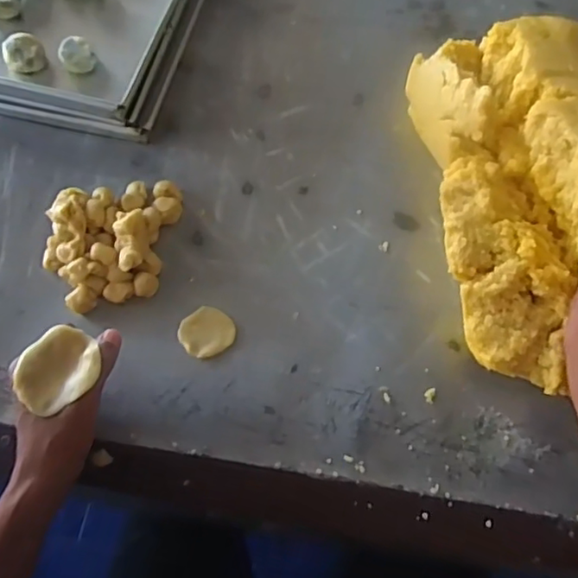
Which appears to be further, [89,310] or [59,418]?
[89,310]

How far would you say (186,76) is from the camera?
24.81 inches

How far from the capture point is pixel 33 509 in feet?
1.324

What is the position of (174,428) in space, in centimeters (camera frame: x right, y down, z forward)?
(-9.5, 11.5, 47.7)

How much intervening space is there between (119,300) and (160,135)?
18.8cm

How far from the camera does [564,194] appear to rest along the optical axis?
491 mm

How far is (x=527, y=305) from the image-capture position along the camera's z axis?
47.7 centimetres

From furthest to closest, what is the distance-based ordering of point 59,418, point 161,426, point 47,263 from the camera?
point 47,263 → point 161,426 → point 59,418

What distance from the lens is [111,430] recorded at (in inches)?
18.60

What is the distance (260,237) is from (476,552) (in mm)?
317

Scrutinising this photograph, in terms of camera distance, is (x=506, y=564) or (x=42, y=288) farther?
(x=42, y=288)

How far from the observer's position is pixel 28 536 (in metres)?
0.403

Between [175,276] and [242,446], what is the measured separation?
0.549 feet

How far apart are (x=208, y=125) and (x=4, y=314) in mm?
275

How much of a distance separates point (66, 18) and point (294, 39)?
9.94 inches

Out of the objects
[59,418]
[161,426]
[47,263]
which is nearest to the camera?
[59,418]

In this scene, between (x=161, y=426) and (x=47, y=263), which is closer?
(x=161, y=426)

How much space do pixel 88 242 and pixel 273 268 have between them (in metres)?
0.172

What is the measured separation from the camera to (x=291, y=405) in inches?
19.26

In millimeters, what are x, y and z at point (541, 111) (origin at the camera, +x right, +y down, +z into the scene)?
(210, -149, 495)

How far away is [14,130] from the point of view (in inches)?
23.19

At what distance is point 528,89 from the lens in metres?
0.519

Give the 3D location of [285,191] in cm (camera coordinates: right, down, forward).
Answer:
(-0.4, -9.7, 57.6)
